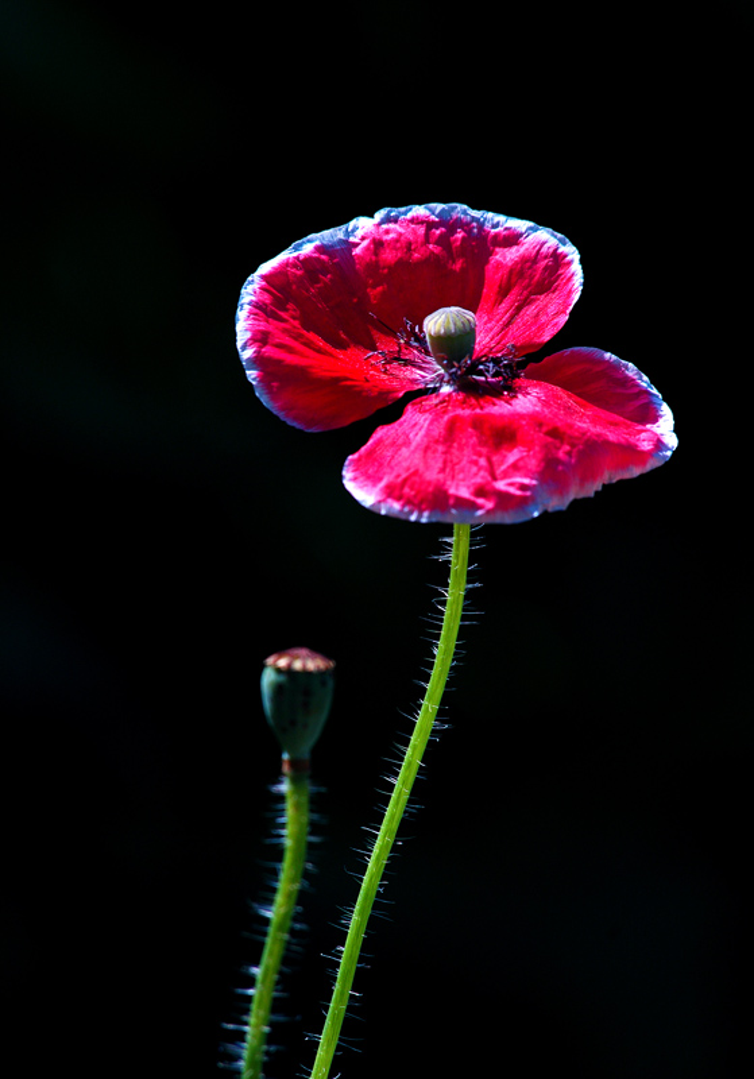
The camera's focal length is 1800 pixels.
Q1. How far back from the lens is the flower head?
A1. Depth: 9.9 inches.

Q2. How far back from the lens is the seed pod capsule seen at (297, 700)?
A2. Depth: 10.0 inches.

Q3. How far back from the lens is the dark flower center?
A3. Depth: 9.8 inches.

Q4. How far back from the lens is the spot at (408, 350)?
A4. Depth: 10.4 inches.

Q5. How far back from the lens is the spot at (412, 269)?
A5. Depth: 10.5 inches.

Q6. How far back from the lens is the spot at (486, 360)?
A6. Depth: 10.1 inches.

